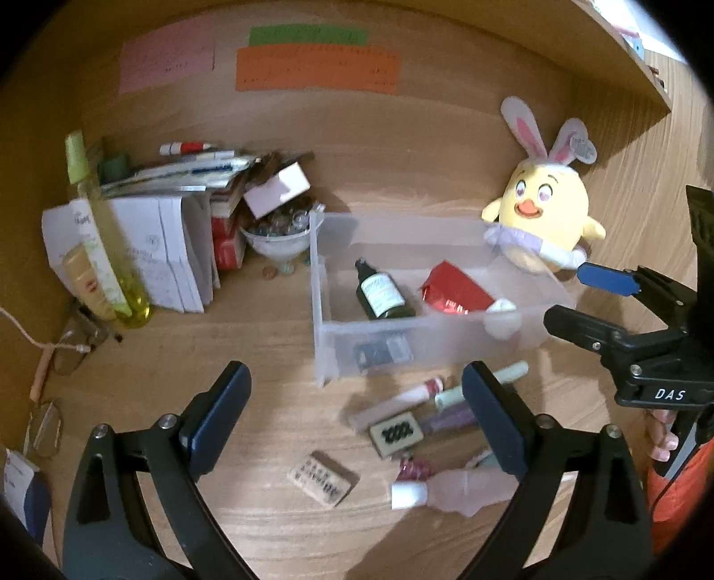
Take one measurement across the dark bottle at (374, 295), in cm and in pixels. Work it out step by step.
Physical size ≈ 3.7 cm
Edge pixels: (361, 305), (394, 282)
Size in pixels = √((394 - 361)² + (305 - 282)²) = 40 px
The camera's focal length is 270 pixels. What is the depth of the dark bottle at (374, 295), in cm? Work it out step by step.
Distance from the camera = focal length × physical size / size in pixels = 270 × 3.7 / 40 = 25.0 cm
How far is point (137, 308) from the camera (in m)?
0.235
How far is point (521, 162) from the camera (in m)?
0.341
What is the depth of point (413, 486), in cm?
14.3
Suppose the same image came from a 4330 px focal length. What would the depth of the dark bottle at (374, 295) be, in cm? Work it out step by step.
Distance from the camera = focal length × physical size / size in pixels = 4330 × 3.7 / 40 = 400.5 cm
